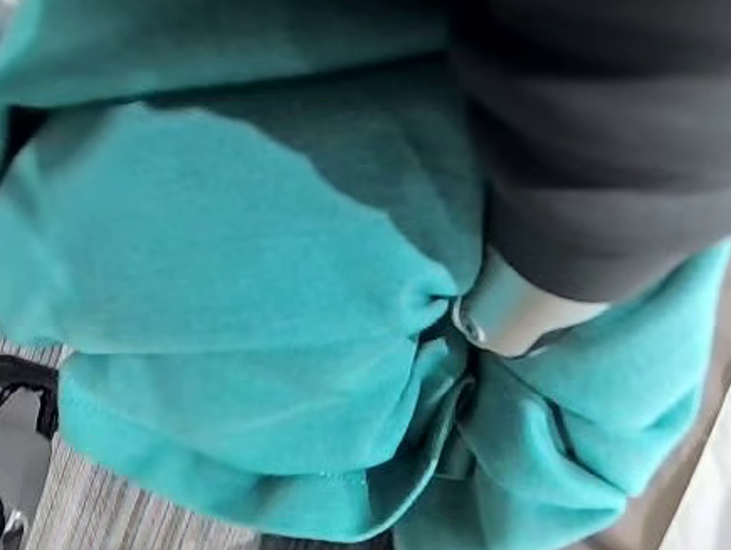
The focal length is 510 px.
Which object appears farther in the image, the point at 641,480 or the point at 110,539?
the point at 110,539

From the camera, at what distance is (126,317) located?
0.085 meters

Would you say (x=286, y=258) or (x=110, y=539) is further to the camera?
(x=110, y=539)

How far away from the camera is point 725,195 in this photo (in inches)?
2.55

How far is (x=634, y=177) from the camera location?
0.062 metres

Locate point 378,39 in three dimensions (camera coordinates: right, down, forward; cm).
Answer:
(0.2, -3.5, 7.4)

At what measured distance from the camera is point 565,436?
11.0 cm

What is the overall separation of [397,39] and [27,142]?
64 millimetres

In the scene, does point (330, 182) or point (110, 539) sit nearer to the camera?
point (330, 182)

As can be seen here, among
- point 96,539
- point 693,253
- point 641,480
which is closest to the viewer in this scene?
point 693,253

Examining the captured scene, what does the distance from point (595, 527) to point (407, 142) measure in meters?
0.098

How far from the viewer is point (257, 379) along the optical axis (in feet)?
0.298

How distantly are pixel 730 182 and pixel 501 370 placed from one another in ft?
0.198

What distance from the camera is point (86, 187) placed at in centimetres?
8.2

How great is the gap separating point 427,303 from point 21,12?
0.259ft

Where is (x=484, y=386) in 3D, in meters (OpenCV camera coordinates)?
(0.027, 0.025, 0.116)

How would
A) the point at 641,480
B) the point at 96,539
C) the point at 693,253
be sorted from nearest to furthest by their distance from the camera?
the point at 693,253, the point at 641,480, the point at 96,539

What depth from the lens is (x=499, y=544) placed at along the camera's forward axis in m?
0.126

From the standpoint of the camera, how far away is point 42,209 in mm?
84

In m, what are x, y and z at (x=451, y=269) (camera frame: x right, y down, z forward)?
(0.014, -0.001, 0.082)

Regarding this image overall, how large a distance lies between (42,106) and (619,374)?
0.112 m

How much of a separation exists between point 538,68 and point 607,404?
0.072 m

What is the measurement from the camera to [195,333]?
0.084m
